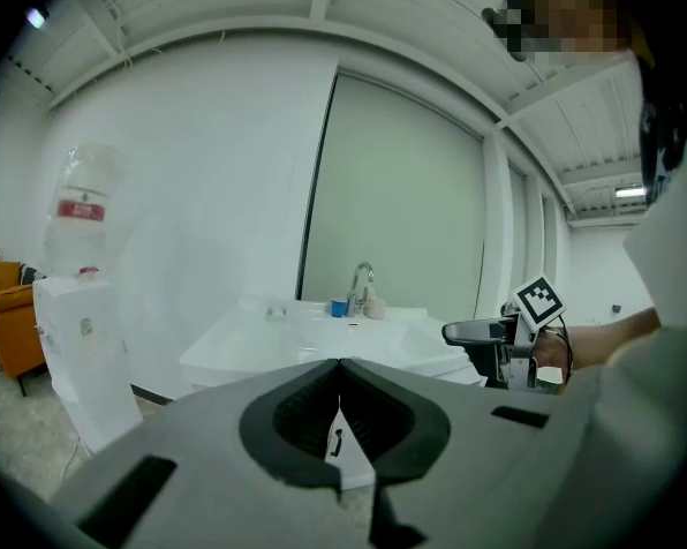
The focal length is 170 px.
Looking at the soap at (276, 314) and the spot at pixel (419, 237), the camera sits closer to the soap at (276, 314).
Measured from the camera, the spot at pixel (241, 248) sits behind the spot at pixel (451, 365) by 283 mm.
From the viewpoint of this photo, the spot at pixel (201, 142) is 614 mm away.
